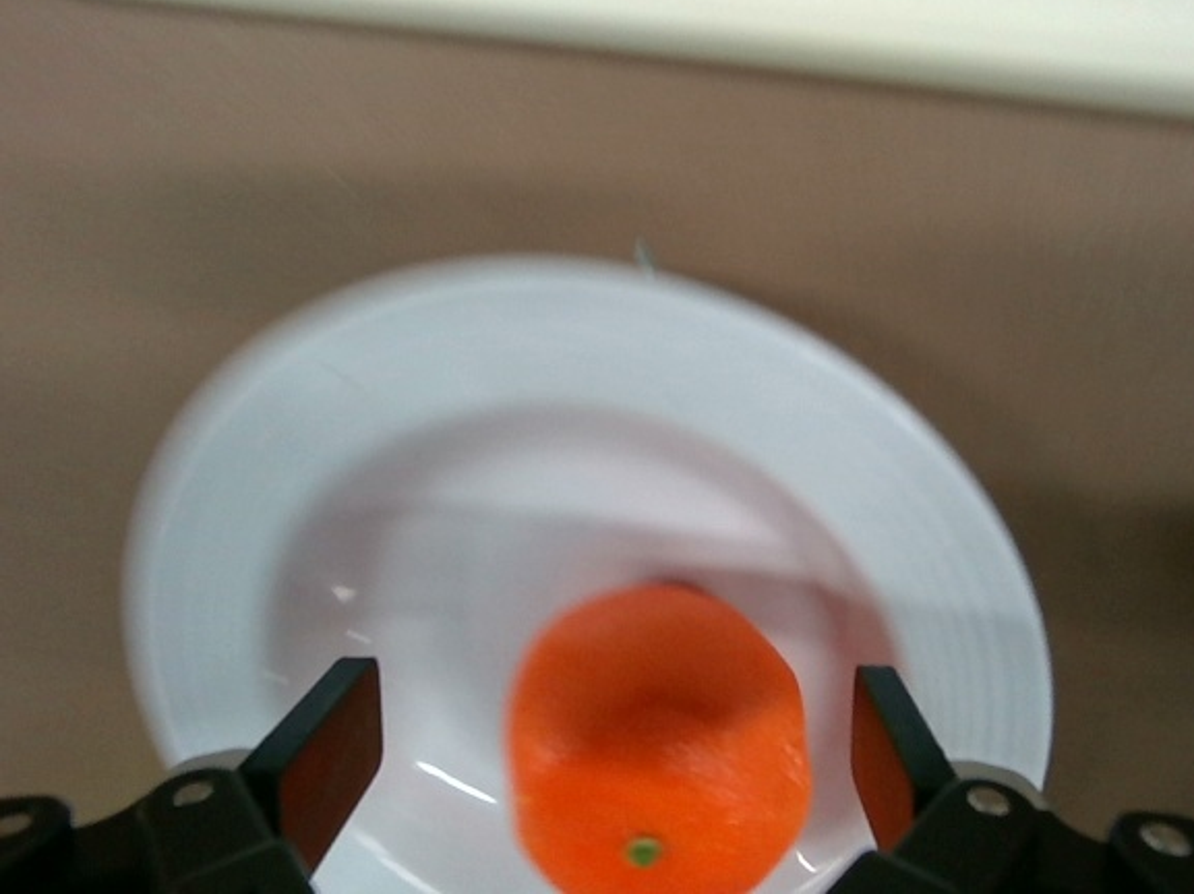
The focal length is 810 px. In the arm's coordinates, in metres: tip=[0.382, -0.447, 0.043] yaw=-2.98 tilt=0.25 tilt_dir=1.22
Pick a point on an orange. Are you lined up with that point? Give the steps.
Orange: at (654, 729)
Going straight down, the gripper lands at: (623, 688)
Error right in the image ~ 0.007 m
Error up in the image ~ -0.007 m
Image right, in the arm's axes = (cos(yaw), sin(yaw)) = (cos(-2.98), sin(-2.98)) = (-0.987, -0.161)
Image up, in the arm's axes = (-sin(yaw), cos(yaw)) = (0.161, -0.987)
Move = error right * image right + error up * image up = 0.007 * (-0.987, -0.161) + (-0.007) * (0.161, -0.987) = (-0.008, 0.006) m
Goal = tip + move = (0.382, -0.447) + (-0.008, 0.006) = (0.374, -0.441) m
Distance to move = sqrt((-0.008)**2 + 0.006**2) = 0.010 m
Lined up (within 0.02 m)? 0.010 < 0.02, so yes
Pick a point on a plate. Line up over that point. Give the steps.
Plate: at (458, 450)
Going straight down, the gripper lands at: (623, 688)
Error right in the image ~ -0.043 m
Error up in the image ~ 0.042 m
Image right, in the arm's axes = (cos(yaw), sin(yaw)) = (cos(-2.98), sin(-2.98)) = (-0.987, -0.161)
Image up, in the arm's axes = (-sin(yaw), cos(yaw)) = (0.161, -0.987)
Move = error right * image right + error up * image up = -0.043 * (-0.987, -0.161) + 0.042 * (0.161, -0.987) = (0.049, -0.035) m
Goal = tip + move = (0.382, -0.447) + (0.049, -0.035) = (0.431, -0.482) m
Distance to move = sqrt(0.049**2 + (-0.035)**2) = 0.060 m
Lined up before moving (within 0.02 m)? 0.060 >= 0.02, so no
